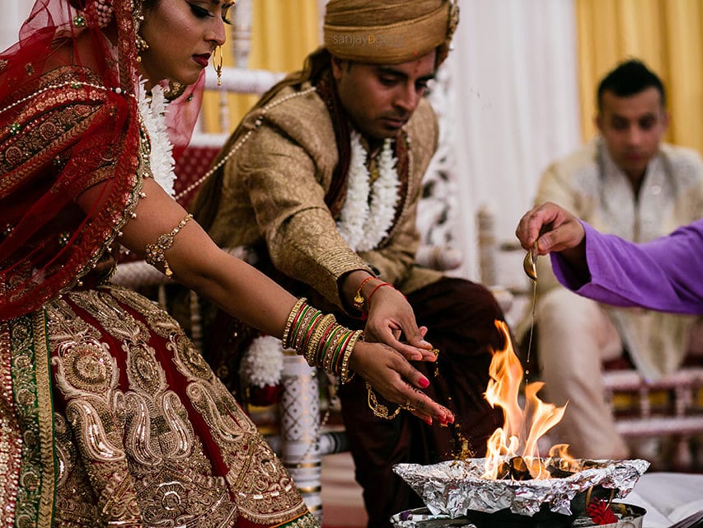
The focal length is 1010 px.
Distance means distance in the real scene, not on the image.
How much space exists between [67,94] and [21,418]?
541 millimetres

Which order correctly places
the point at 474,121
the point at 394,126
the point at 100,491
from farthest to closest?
the point at 474,121 → the point at 394,126 → the point at 100,491

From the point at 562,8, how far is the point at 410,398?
4.75m

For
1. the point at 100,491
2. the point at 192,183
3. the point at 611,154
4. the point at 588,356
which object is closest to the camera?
the point at 100,491

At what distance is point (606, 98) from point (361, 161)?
2125 mm

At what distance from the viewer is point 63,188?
1.69m

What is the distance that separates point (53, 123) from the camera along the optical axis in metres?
1.69

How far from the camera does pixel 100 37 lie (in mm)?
1797

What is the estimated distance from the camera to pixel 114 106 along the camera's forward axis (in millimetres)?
1725

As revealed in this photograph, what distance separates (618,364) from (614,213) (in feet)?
2.34

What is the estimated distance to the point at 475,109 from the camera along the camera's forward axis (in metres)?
5.61

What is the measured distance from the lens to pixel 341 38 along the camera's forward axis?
2.53 metres

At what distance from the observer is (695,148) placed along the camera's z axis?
6.01m

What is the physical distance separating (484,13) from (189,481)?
445 cm

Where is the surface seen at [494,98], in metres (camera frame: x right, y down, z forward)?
(0.81, -0.94, 5.72)

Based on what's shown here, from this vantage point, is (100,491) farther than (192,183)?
No

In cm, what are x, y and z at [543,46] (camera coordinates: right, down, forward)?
(112, -127, 586)

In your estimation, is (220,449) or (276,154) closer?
(220,449)

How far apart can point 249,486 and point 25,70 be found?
819mm

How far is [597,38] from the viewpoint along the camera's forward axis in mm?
5961

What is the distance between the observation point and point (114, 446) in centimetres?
164

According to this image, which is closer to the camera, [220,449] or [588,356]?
[220,449]

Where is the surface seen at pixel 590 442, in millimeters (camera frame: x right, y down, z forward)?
(852, 636, 3582)
